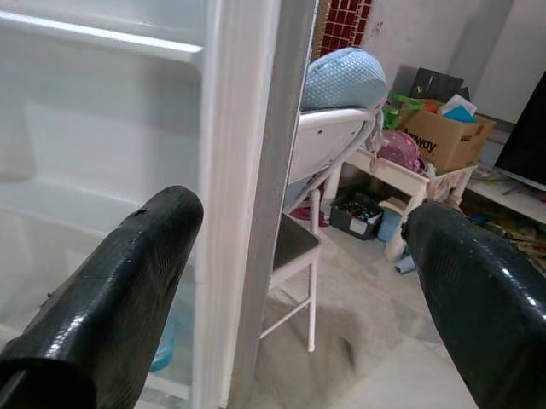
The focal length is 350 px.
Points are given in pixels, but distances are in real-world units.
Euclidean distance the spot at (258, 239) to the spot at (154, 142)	0.160 m
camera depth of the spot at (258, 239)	0.405 m
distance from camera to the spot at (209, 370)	0.444 m
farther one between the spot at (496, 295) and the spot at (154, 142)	the spot at (154, 142)
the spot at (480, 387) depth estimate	0.069 m
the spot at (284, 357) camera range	0.999 m
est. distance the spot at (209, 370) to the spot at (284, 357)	0.615 m
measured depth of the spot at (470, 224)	0.081 m
